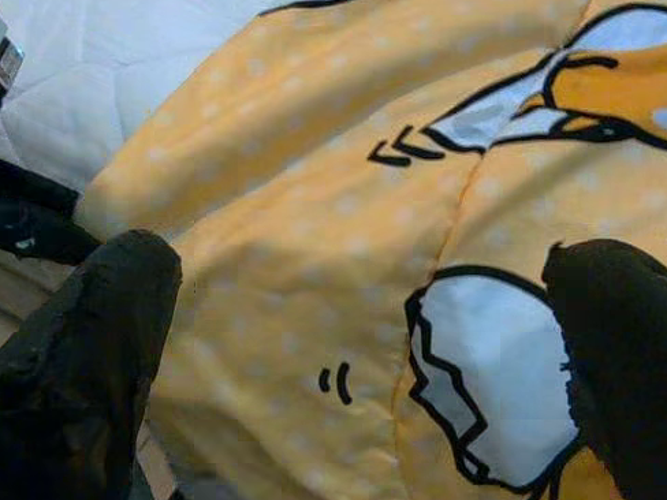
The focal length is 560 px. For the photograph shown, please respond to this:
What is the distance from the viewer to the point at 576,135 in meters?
0.269

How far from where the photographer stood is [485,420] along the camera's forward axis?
0.272 metres

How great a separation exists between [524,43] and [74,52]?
333 mm

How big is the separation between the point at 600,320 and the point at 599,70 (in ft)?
0.881

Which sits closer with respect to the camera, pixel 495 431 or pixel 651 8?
pixel 495 431

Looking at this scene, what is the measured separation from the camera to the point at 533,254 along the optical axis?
0.855ft

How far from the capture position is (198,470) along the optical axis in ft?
1.200

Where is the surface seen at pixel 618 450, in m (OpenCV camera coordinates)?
(0.042, 0.029, 0.083)

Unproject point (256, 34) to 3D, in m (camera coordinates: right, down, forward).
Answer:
(-0.049, -0.138, 0.347)

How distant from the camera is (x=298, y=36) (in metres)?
0.342

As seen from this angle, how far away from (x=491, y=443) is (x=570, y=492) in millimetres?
39

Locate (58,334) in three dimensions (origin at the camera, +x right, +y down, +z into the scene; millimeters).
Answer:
(-33, 10, 67)

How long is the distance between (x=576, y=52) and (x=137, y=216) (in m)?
0.264

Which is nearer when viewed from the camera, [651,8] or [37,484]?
[37,484]

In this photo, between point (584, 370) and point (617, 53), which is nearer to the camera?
point (584, 370)

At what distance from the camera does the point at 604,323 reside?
3.28 inches

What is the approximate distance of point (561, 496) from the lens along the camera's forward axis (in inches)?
10.33

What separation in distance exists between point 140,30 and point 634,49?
0.346 meters

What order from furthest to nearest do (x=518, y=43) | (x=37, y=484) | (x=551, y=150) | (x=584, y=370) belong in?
(x=518, y=43) → (x=551, y=150) → (x=584, y=370) → (x=37, y=484)

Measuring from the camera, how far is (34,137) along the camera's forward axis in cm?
42.6

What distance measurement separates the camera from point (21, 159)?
441 millimetres

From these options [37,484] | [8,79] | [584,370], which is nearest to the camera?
[37,484]

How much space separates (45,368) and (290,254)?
224 millimetres
